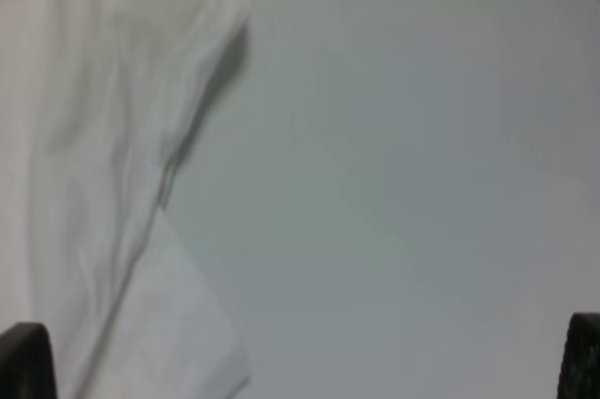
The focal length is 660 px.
What is the fingertip distance to the white fabric at <80, 44>?
A: 9.1 centimetres B: 19.6 centimetres
B
